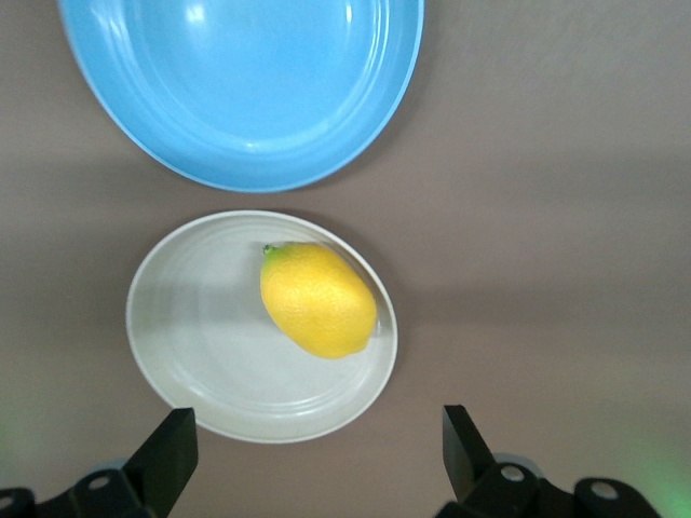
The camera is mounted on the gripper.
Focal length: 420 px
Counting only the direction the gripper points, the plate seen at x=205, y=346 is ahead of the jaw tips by 6.6 inches.
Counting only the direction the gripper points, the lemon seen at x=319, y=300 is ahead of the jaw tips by 3.9 inches.
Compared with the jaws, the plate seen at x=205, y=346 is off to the left.
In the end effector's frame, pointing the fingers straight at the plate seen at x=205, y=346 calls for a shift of 4.0 inches left and 1.1 inches down.
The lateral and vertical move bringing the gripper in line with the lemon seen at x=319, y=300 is 0.2 inches left and 0.9 inches up.
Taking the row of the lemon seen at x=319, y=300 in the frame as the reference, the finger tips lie below it.
